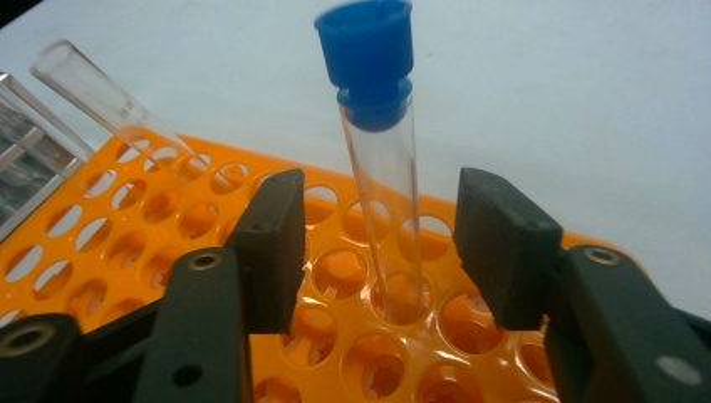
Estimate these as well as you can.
> What's the camera depth reading for the point at (x=101, y=103)? Measure in cm. Roughly is fine.
about 12 centimeters
> Would you say the point at (x=57, y=52) or the point at (x=91, y=42) is farther from the camera?
the point at (x=91, y=42)
> How much is the distance from the point at (x=678, y=42) to the point at (x=581, y=57)? Measure in cm. Roughly is fine.
about 5 centimeters
> How far apart are the point at (x=57, y=52) and the point at (x=91, y=42) in real space, point to point? Measure in cm. Roughly is fine.
about 35 centimeters
> is the camera less than 15 centimeters away from the point at (x=205, y=271)
(Y/N)
Y
> What's the distance to the point at (x=581, y=57) from the camera position? Measure in cm. Roughly is fine.
about 23 centimeters
